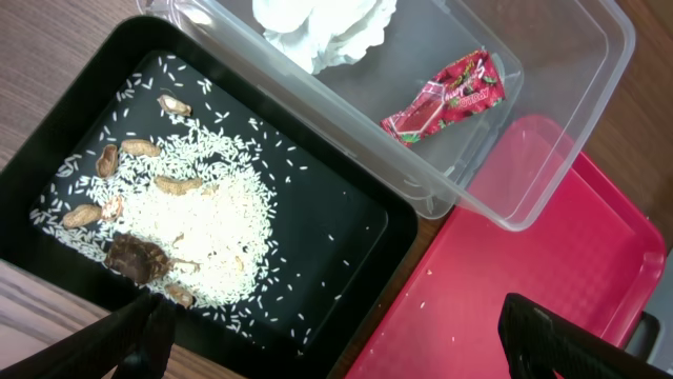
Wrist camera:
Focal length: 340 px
Is the red wrapper on the left or right of the gripper as seen in the photo? Return JSON.
=> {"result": "right"}
find the forward offset of the red wrapper from the fingertips along the tool axis
Measure in cm. Return JSON.
=> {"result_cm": 26.0}
Report the distance the tray at pixel (x=580, y=263) lies ahead of the fingertips along the gripper's heading. Measure in cm. Return JSON.
=> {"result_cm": 25.1}
Is the tray at pixel (x=580, y=263) right of the gripper or left of it? Return JSON.
=> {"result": "right"}
